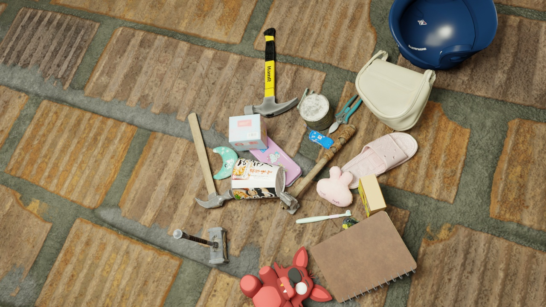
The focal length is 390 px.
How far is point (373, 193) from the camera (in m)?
1.012
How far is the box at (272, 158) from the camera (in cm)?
116.9
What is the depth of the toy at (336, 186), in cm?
108.4
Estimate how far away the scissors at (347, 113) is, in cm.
117.0
